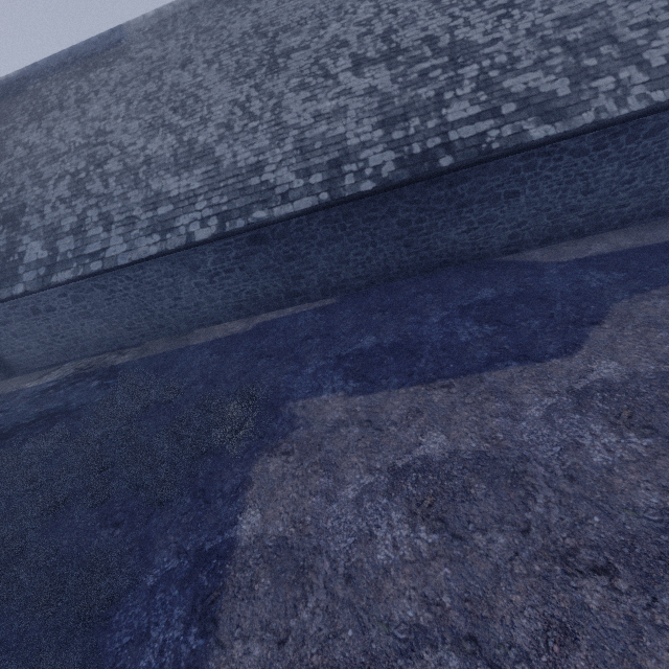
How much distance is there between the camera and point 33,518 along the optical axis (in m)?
6.49

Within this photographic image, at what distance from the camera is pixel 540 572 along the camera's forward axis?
3928 millimetres

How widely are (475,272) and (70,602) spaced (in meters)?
10.8

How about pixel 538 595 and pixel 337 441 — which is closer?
pixel 538 595

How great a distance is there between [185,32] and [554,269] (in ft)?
45.7

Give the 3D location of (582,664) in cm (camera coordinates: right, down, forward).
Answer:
(244, 324, 329)

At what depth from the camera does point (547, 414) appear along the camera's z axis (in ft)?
18.0

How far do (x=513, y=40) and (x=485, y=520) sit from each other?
11.2 metres

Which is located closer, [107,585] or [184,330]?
[107,585]

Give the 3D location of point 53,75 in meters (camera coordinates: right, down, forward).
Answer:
(-10.34, -9.53, 12.32)

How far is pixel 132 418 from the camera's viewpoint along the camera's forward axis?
8.14 meters

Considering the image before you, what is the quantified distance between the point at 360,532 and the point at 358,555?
0.97 ft

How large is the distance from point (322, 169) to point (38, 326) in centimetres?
1130

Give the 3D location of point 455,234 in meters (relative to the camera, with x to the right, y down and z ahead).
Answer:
(3.42, -2.83, 9.48)

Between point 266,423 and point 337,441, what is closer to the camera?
point 337,441

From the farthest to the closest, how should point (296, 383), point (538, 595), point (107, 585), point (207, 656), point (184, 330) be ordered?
1. point (184, 330)
2. point (296, 383)
3. point (107, 585)
4. point (207, 656)
5. point (538, 595)

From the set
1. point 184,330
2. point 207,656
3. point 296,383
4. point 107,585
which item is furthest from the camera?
point 184,330

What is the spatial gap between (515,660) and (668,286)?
7590 millimetres

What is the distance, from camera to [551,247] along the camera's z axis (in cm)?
948

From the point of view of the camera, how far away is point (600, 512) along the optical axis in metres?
4.22

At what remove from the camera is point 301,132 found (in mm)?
9453

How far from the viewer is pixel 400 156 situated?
8.66 m

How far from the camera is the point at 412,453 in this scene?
5609 mm
